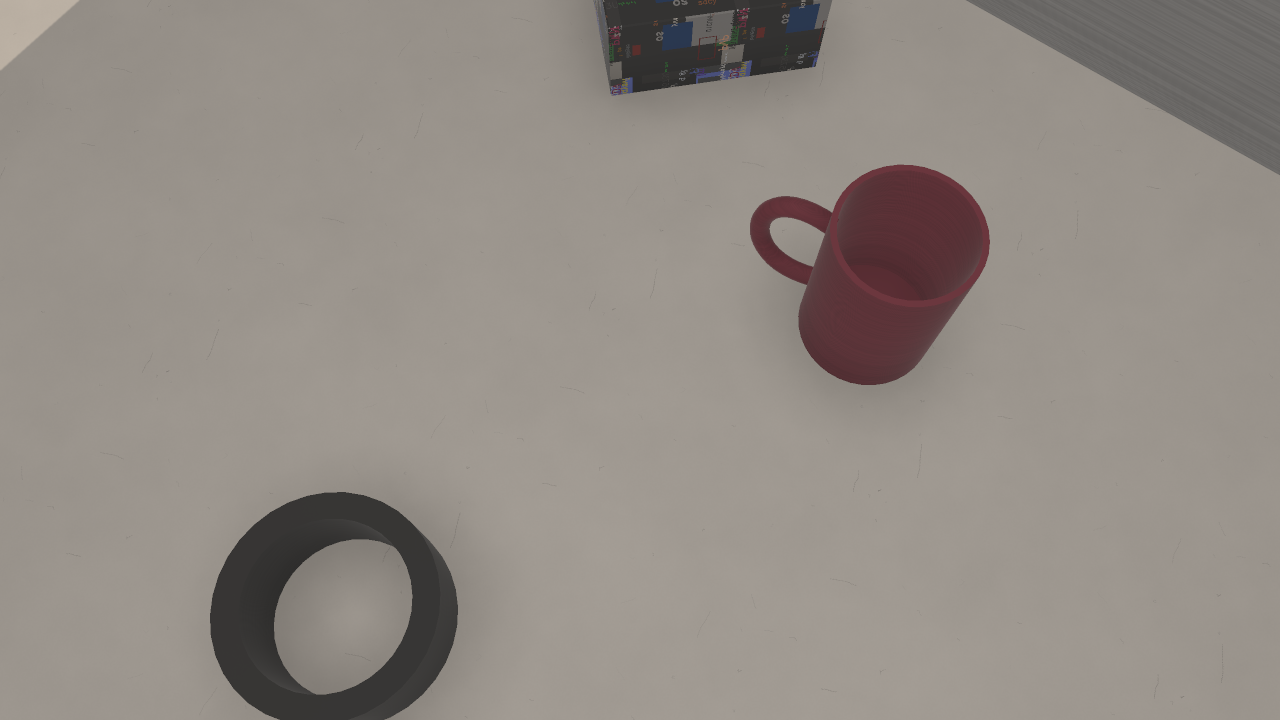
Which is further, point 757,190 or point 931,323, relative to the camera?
point 757,190

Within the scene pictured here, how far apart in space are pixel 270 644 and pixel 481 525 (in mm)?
111

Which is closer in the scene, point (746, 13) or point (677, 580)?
point (677, 580)

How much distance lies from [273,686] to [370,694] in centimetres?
4.2

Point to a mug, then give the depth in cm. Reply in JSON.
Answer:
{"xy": [893, 253], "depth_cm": 55.3}

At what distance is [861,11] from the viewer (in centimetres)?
63.5

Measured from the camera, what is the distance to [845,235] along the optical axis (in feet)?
1.74

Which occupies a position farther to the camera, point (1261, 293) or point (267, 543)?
point (1261, 293)

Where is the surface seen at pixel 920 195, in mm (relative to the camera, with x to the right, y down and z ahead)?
(131, -77, 497)

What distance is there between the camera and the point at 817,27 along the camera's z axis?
586 mm

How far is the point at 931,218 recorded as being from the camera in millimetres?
508

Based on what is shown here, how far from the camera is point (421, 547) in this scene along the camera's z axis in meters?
0.47

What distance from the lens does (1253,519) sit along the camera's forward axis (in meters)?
0.53

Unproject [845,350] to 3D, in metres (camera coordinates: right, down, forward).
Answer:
(0.101, -0.005, 0.520)

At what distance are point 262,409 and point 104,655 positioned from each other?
0.14 metres

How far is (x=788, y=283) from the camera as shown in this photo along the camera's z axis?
57.3cm

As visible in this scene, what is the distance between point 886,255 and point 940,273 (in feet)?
0.12

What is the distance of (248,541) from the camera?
0.48 metres
